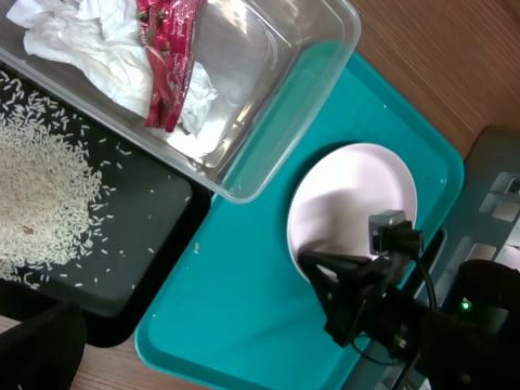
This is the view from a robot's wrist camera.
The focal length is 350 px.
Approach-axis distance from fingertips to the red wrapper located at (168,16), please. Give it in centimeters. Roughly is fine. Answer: 25
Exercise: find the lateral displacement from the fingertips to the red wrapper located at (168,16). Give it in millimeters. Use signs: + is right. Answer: -70
